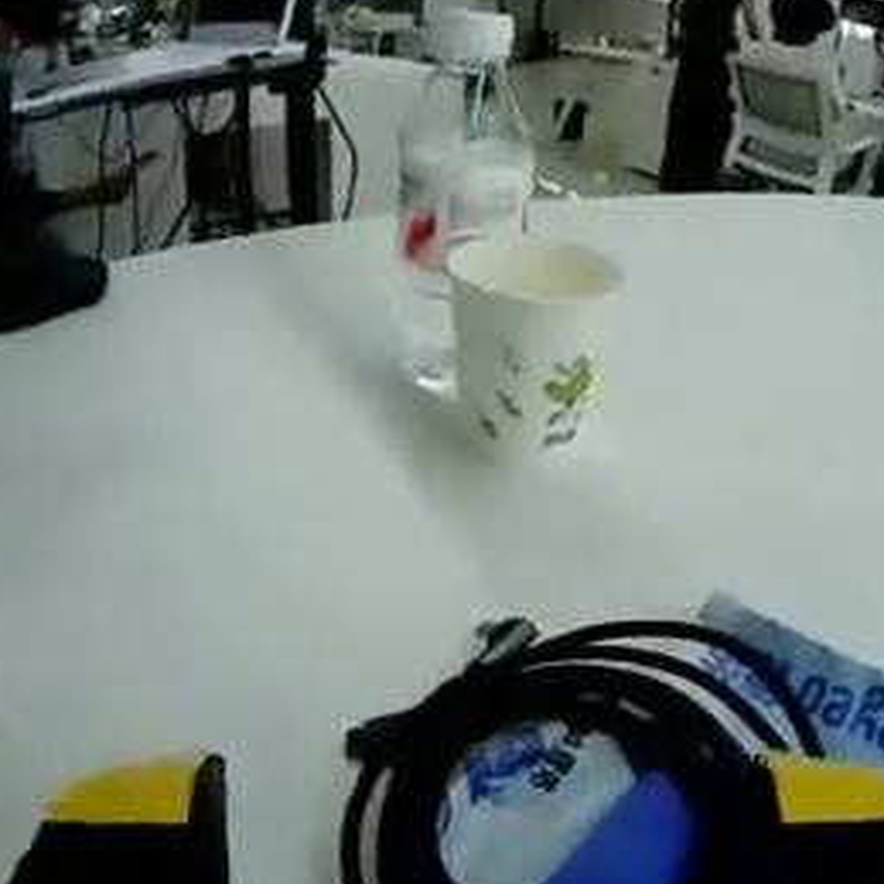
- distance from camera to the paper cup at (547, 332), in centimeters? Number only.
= 25.8
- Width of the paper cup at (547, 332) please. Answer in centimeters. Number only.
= 5.5
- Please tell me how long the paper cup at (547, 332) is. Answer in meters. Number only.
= 0.092
